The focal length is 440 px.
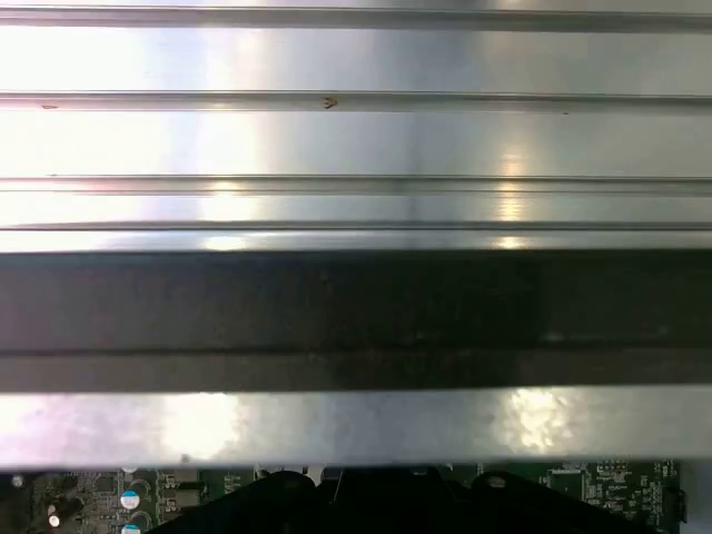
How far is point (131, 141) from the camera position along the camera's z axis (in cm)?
21.0

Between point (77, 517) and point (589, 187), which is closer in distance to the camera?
point (77, 517)

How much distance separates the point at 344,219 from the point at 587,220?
0.396 feet

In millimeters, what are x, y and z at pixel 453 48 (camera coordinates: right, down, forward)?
(48, -108, 211)

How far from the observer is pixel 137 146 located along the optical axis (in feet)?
0.690

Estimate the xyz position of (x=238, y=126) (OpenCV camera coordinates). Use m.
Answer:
(-0.055, -0.070, 0.211)

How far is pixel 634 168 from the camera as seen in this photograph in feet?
0.712

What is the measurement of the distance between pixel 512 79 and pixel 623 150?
0.216 feet

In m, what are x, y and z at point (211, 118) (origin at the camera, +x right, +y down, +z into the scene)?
(-0.068, -0.074, 0.210)

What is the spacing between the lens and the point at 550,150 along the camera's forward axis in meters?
0.215

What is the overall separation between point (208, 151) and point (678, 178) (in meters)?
0.232

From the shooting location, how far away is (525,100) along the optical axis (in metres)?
0.213

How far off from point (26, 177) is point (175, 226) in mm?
75

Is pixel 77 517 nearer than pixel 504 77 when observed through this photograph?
Yes

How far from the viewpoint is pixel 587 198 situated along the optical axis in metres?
0.218

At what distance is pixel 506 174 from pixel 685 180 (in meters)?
0.091

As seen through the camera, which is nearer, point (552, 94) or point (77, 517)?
point (77, 517)

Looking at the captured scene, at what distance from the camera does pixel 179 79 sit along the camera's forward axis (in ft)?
0.683

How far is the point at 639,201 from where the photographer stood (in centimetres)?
21.8

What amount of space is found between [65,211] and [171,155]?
5.9 cm

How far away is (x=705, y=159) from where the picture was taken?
0.217 m
